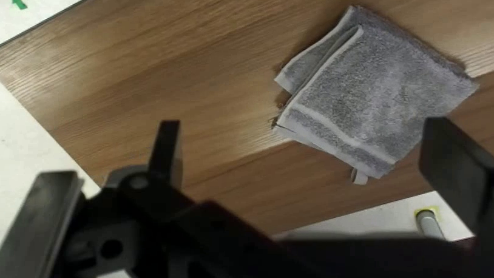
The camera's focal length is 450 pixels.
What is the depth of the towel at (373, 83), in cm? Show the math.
True size: about 18.5 cm
Opposite edges: (309, 144), (419, 41)
Apparent size = sqrt((419 - 309)^2 + (144 - 41)^2) = 151 px
Depth = focal length * true size / apparent size = 450 * 18.5 / 151 = 55.1 cm
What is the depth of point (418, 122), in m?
0.539
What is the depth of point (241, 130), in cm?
59.2
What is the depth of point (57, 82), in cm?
57.0
